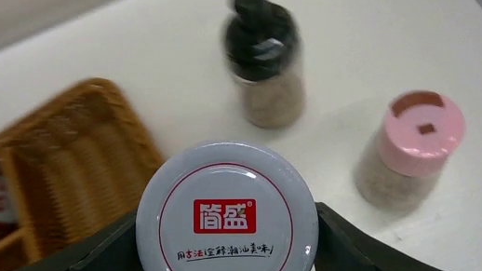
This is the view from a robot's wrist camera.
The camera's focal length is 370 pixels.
Would you mind estimating how wide the jar at (404, 159) is in inches? No need to be exact. Digits only.
2

From the camera's point of view, is the black shaker cap at (261, 33) or the wicker tray at (79, 161) farther away?
wicker tray

Camera distance of the jar at (404, 159) in inches? No need to be exact. Digits only.
9

